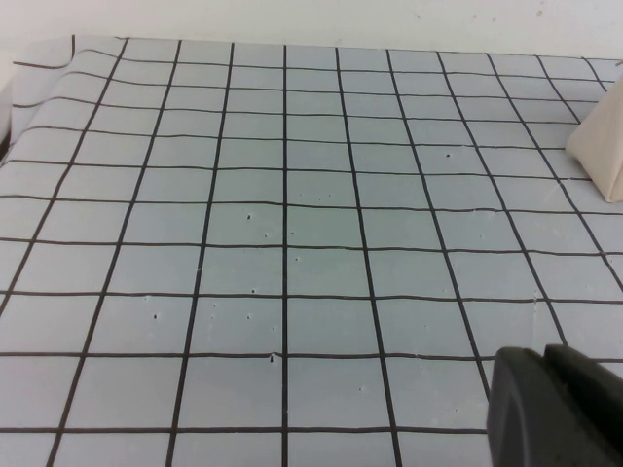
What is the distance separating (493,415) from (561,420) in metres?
0.030

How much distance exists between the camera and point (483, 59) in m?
0.620

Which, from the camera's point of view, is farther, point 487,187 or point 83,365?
point 487,187

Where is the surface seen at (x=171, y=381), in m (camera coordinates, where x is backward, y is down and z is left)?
(-0.319, 0.076, 0.073)

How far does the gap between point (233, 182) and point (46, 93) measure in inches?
8.57

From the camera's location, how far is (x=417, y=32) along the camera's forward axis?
0.625m

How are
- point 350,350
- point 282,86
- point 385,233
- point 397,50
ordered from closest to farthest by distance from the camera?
point 350,350 < point 385,233 < point 282,86 < point 397,50

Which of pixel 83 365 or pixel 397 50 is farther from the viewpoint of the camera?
pixel 397 50

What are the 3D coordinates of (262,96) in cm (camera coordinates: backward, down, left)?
(-54.4, -13.4, 4.2)

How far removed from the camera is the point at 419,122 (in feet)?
1.723

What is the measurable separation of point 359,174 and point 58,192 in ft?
0.738

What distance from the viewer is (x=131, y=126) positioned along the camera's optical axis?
19.59 inches

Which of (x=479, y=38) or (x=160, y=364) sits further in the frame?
(x=479, y=38)

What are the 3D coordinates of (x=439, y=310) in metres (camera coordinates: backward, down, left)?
(-0.364, 0.043, -0.081)

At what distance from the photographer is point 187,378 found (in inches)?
12.60

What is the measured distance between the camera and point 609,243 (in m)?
0.417

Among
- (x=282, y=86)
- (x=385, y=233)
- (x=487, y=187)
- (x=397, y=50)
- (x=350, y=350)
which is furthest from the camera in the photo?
(x=397, y=50)

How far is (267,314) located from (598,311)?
0.207 meters

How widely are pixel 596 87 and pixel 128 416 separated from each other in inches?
20.89

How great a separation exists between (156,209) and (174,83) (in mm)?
184

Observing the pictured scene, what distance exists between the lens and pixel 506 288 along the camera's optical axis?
38.1 cm

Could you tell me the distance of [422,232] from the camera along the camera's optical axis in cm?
41.7

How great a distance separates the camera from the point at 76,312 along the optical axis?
350 mm
